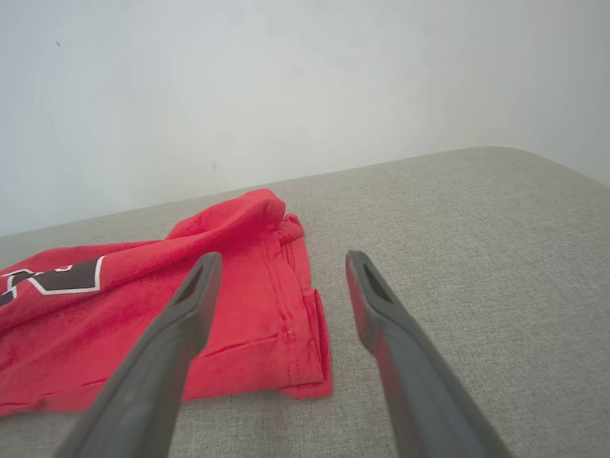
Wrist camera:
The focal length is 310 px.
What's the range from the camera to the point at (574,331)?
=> Approx. 17.5 cm.
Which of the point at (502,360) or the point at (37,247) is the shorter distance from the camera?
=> The point at (502,360).
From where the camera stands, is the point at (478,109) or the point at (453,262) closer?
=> The point at (453,262).
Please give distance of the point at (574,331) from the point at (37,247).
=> Approx. 52.0 cm.
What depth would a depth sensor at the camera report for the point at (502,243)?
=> Approx. 24.8 cm.
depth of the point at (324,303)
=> Approx. 21.9 cm.
